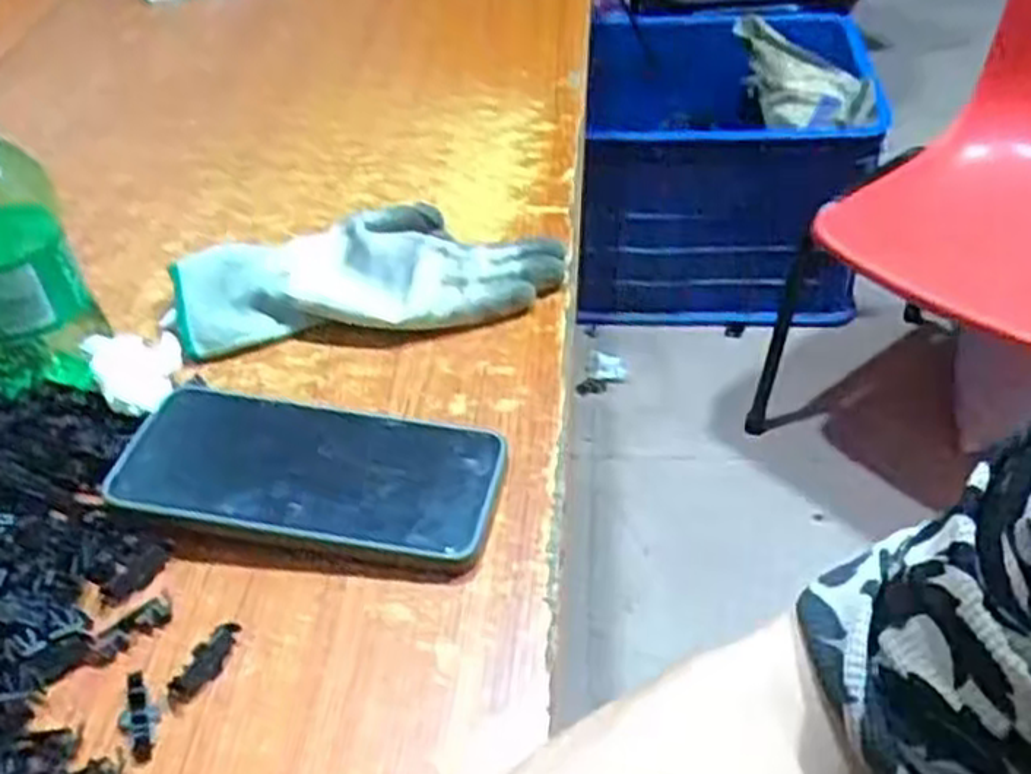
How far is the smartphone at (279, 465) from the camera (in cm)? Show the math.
Edges: (125, 446), (496, 502)
Real span parallel to the image plane ~ 16.5 cm
Span in the image = sqrt((496 - 125)**2 + (502 - 446)**2) = 375 px
Focal length ~ 1020 px
Distance from the camera = focal length * real span / span in the image = 1020 * 16.5 / 375 = 44.9 cm
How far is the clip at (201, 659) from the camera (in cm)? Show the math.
Edges: (235, 622), (174, 704)
Real span parallel to the image plane ~ 3.8 cm
Span in the image = sqrt((235 - 174)**2 + (704 - 622)**2) = 102 px
Distance from the camera = focal length * real span / span in the image = 1020 * 3.8 / 102 = 38.0 cm
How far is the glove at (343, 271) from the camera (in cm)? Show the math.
Edges: (167, 313), (566, 261)
Real span parallel to the image plane ~ 22.2 cm
Span in the image = sqrt((566 - 167)**2 + (313 - 261)**2) = 402 px
Distance from the camera = focal length * real span / span in the image = 1020 * 22.2 / 402 = 56.3 cm
